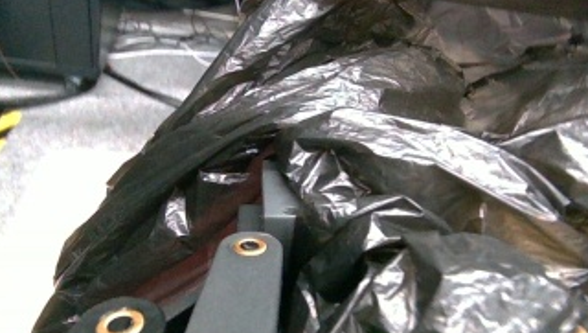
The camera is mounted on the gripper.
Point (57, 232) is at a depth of 0.30 m.
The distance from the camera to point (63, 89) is 1.43 m.
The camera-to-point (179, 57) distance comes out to 1.86 m.
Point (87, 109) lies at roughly 1.40 m from the camera.
